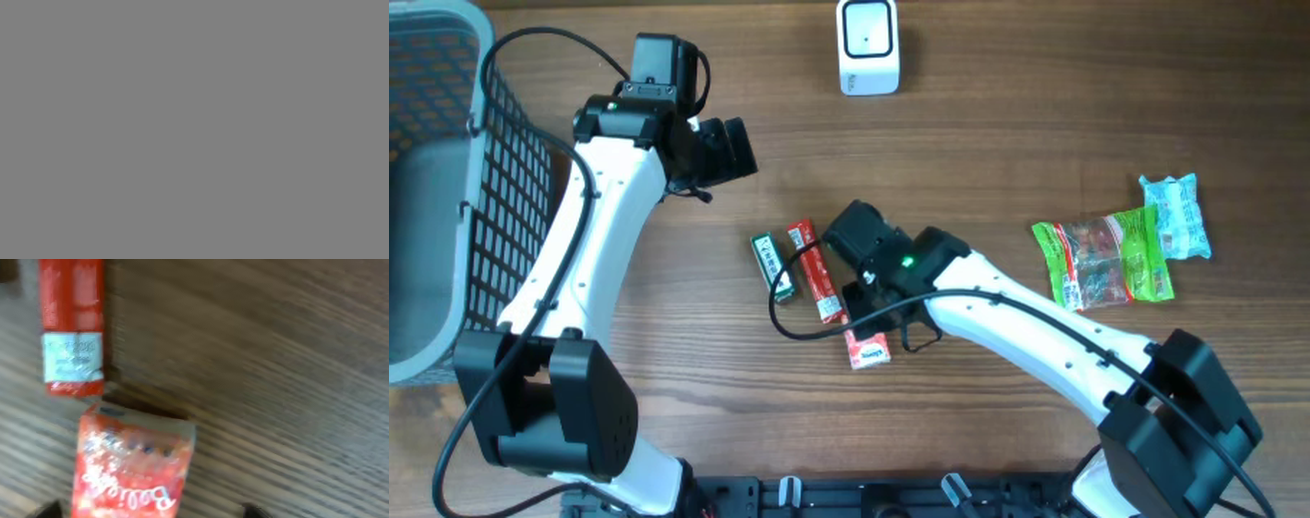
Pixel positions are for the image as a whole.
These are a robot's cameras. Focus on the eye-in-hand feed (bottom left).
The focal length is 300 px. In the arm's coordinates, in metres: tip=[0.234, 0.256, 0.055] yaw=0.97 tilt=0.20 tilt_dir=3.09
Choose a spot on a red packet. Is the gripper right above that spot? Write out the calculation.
Red packet: pixel (131, 485)
Spot straight below the gripper: (159, 466)
Offset right in the picture ≈ -0.013 m
Offset up in the picture ≈ -0.010 m
Picture right, in the arm's axes = (cos(yaw), sin(yaw)) = (cos(0.97), sin(0.97)) = (0.565, 0.825)
Picture up, in the arm's axes = (-sin(yaw), cos(yaw)) = (-0.825, 0.565)
Move = offset right × picture right + offset up × picture up = -0.013 × (0.565, 0.825) + (-0.010) × (-0.825, 0.565) = (0.001, -0.016) m
Target = tip + move = (0.234, 0.256) + (0.001, -0.016) = (0.235, 0.240) m
Length of the move = √(0.001² + (-0.016)²) = 0.016 m
Lined up (within 0.02 m)? 0.016 < 0.02, so yes
